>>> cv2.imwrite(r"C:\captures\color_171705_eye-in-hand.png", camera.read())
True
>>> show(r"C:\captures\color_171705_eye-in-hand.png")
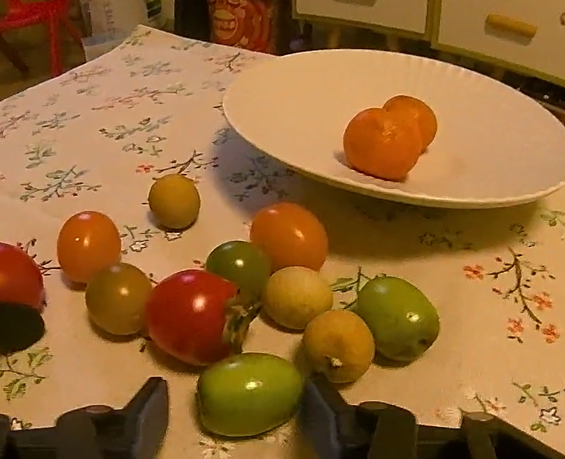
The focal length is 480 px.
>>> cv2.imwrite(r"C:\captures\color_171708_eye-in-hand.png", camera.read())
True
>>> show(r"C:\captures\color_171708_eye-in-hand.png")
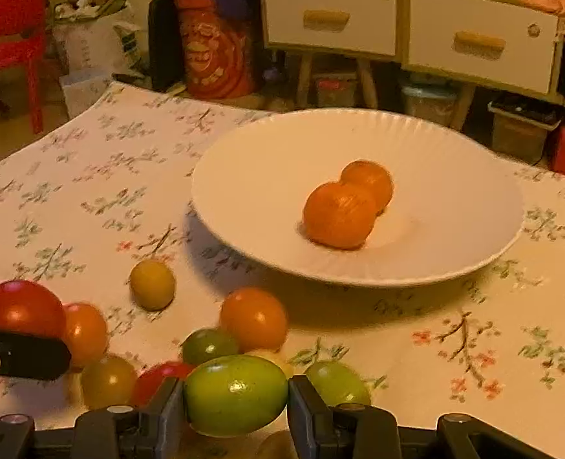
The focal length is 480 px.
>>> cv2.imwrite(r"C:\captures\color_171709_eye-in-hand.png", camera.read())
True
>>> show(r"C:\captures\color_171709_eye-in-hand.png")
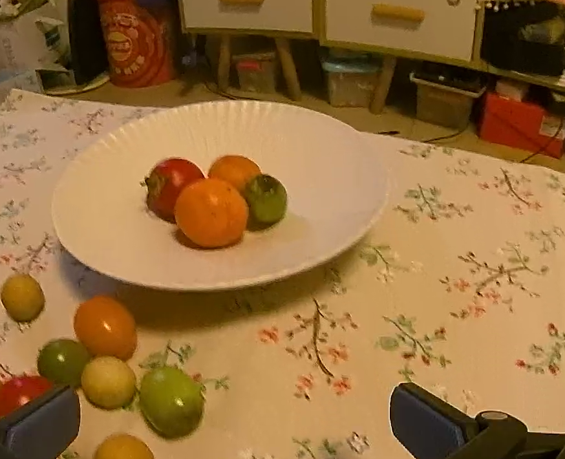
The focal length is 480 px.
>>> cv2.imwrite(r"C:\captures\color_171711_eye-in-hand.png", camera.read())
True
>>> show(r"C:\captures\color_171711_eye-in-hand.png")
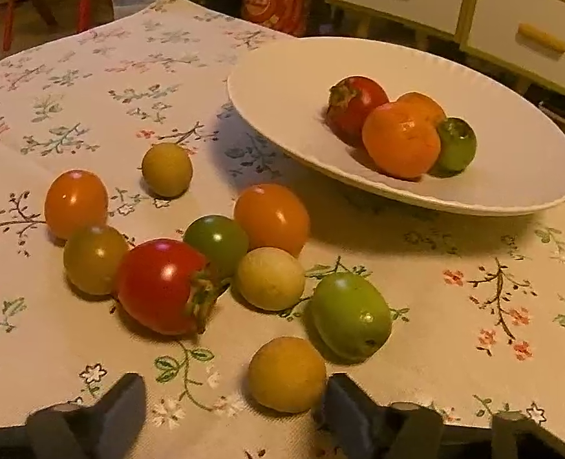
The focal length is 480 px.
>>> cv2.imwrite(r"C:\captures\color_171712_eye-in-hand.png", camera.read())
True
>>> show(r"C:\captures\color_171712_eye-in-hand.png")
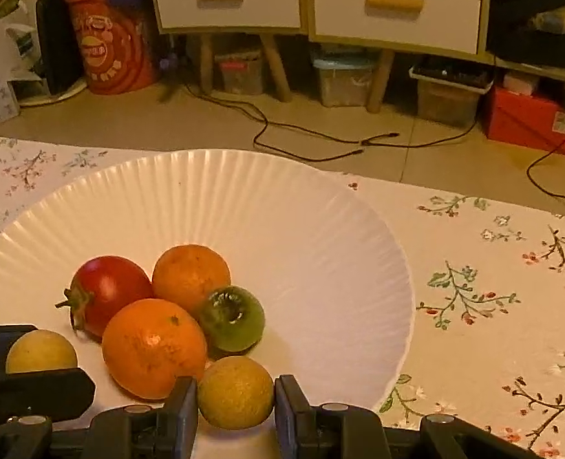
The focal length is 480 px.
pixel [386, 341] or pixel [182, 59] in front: pixel [386, 341]
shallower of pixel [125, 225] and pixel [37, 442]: pixel [37, 442]
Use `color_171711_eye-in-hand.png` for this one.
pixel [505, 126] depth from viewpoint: 0.296 metres
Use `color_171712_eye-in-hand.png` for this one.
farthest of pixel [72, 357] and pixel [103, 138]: pixel [103, 138]
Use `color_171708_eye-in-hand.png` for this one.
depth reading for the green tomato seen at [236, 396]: 0.136 metres
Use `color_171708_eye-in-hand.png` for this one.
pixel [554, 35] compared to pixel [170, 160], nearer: pixel [170, 160]
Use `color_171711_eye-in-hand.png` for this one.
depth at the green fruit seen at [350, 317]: 0.165 metres
